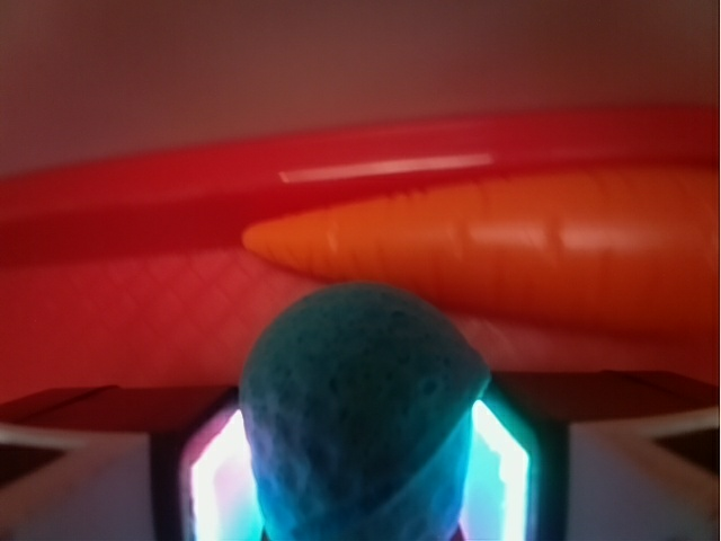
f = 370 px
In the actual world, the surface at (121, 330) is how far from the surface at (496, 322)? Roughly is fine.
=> 4 in.
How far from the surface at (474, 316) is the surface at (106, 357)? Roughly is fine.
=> 4 in.
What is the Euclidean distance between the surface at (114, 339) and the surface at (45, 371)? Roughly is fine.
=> 1 in.
